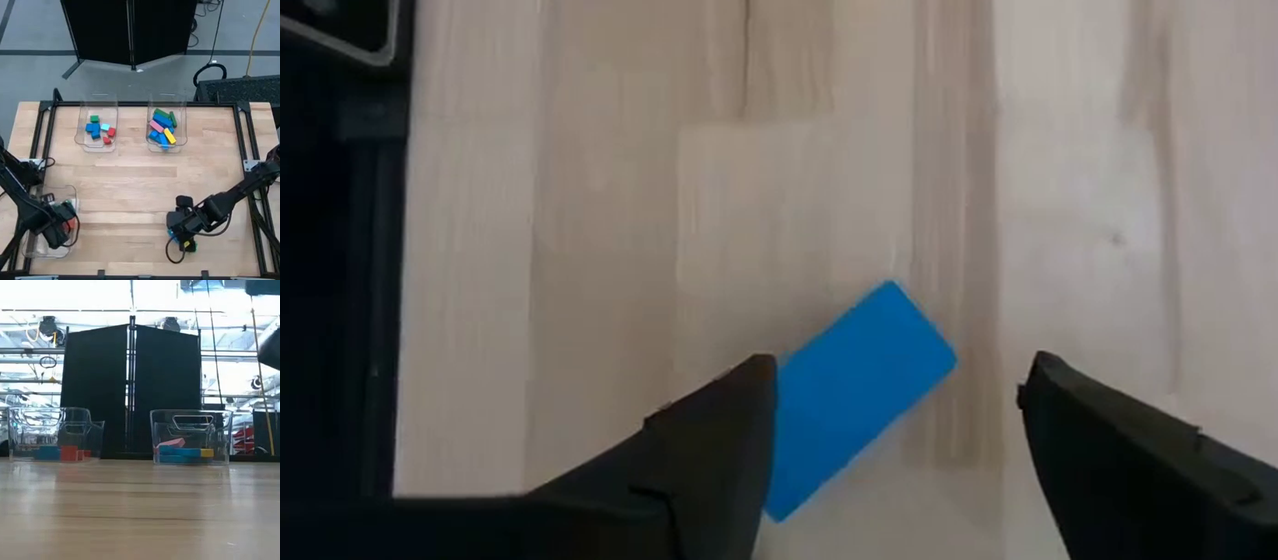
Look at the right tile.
**Left or right: which way must the jaws travel to line up with the loose blue block @ (x=849, y=395)?**
Looks like left.

**From the fingertips, how far forward (along the gripper axis) is the loose blue block @ (x=849, y=395)?**
Approximately 3.7 cm.

**In the end effector's frame, where vertically is the loose blue block @ (x=849, y=395) compared with the gripper's line of pointing?**
Around 2.8 cm down, I think.

